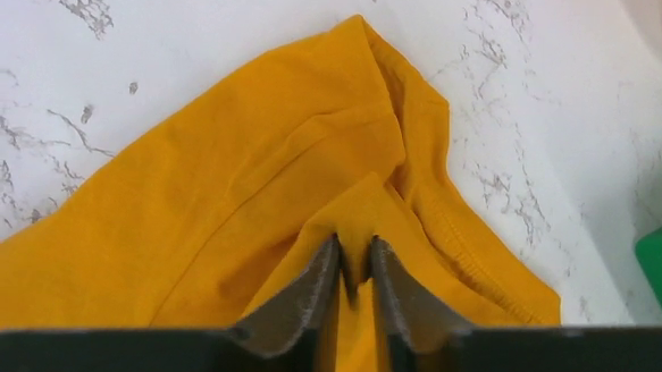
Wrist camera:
To line the gripper up with the yellow cloth at <319, 141>, it needs to move 0.02 meters left.
The forward offset of the yellow cloth at <319, 141> from the gripper's fingertips along the gripper's axis is 0.09 meters.
